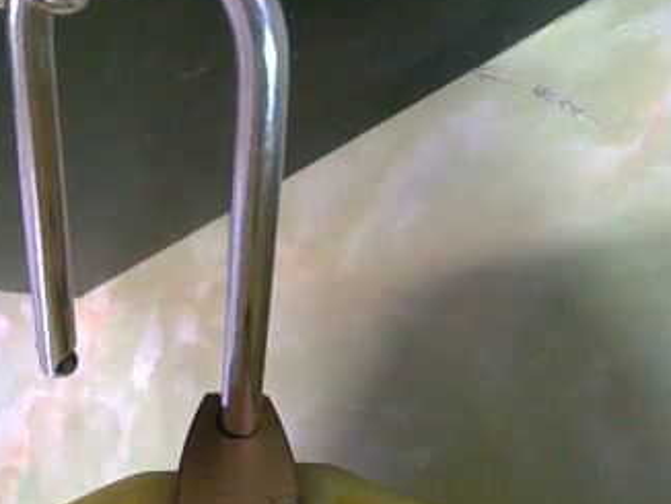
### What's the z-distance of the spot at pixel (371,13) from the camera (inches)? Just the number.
3.4

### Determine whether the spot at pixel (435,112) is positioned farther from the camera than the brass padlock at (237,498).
yep

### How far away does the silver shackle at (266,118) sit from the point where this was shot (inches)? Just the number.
2.7

